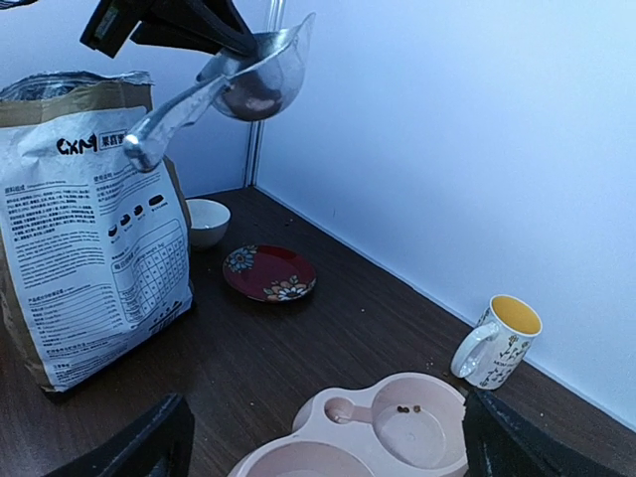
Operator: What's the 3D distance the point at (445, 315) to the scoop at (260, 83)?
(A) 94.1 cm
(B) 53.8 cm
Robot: (B)
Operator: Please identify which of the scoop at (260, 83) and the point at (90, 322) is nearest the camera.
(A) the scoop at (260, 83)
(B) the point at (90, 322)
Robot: (A)
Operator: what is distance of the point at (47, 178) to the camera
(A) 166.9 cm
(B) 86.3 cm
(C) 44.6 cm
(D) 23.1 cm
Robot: (D)
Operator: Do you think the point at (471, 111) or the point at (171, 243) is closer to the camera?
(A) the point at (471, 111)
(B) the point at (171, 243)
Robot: (B)
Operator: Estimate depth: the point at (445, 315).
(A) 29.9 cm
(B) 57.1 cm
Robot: (B)
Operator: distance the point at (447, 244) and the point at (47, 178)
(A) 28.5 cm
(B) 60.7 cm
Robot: (B)
